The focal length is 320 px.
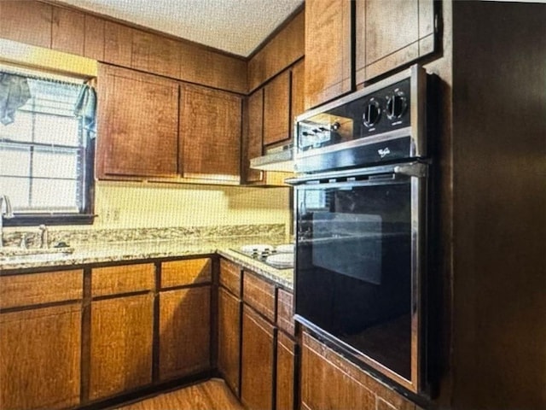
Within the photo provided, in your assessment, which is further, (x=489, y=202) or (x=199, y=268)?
(x=199, y=268)

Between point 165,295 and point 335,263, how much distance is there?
1.42 meters

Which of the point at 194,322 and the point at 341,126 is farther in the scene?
the point at 194,322

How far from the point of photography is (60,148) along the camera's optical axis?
235 cm

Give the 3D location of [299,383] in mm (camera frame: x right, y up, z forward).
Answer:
(113, -751, 1339)

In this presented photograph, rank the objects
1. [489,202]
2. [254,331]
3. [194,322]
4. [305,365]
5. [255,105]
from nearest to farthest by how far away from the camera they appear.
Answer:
[489,202], [305,365], [254,331], [194,322], [255,105]

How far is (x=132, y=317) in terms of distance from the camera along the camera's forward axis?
2002 millimetres

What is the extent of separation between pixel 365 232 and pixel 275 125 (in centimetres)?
153

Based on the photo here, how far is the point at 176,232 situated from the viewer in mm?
2693

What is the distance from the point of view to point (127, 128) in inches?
88.8

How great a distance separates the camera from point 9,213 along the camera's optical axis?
2025mm

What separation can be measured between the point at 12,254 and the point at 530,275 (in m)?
2.62

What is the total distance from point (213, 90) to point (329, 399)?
2.27 meters

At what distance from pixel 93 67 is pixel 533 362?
2.74 metres

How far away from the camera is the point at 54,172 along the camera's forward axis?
233 centimetres

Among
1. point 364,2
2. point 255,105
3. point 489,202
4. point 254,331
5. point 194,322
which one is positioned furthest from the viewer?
point 255,105

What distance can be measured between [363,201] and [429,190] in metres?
0.21

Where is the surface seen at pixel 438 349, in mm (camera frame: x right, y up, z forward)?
(414, -363, 800)

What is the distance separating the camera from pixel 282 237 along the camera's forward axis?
10.1 feet

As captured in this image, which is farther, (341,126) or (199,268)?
(199,268)

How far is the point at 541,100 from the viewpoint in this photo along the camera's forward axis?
94 centimetres

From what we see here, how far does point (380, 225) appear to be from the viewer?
3.01 ft

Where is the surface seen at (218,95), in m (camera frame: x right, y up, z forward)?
(-0.44, 0.90, 2.61)
